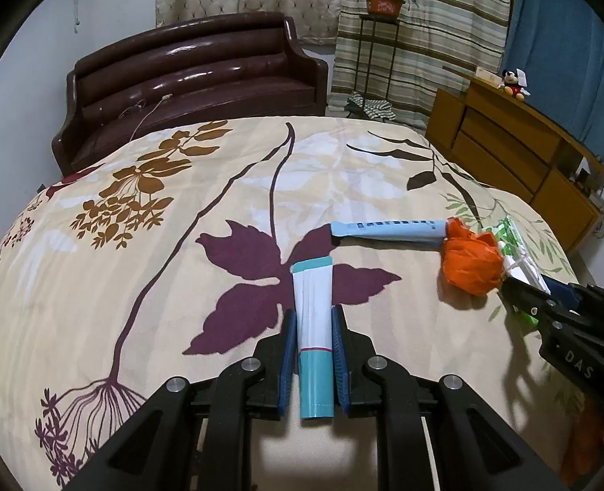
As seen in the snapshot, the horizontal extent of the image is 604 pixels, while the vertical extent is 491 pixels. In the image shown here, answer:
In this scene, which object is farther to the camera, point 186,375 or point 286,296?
point 286,296

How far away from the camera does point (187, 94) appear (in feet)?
4.566

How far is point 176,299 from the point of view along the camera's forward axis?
13.4cm

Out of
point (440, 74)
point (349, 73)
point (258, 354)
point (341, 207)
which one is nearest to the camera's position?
point (258, 354)

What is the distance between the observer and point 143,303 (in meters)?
0.130

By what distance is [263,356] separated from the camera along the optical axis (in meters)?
0.082

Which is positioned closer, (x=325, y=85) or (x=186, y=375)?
(x=186, y=375)

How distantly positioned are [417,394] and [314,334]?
55mm

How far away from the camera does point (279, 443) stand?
0.086 metres

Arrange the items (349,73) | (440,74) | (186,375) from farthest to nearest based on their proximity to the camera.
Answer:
(349,73) > (440,74) > (186,375)

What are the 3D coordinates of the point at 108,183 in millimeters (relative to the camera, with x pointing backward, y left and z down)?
(-224, 234, -77)

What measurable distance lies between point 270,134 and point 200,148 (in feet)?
0.323

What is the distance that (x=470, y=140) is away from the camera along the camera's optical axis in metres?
1.190

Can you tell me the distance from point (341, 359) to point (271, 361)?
0.024 meters

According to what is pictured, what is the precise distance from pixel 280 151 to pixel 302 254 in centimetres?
16.3

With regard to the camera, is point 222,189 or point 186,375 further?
point 222,189

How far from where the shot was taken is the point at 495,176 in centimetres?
107.0

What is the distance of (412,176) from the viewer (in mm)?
248

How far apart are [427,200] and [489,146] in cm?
140.2

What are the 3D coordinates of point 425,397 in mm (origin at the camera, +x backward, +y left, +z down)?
(-61, -39, 48)

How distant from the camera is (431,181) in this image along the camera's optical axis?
0.788 ft

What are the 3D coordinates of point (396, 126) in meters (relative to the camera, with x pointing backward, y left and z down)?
(-0.374, -0.161, -0.208)

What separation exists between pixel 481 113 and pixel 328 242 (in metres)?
1.547
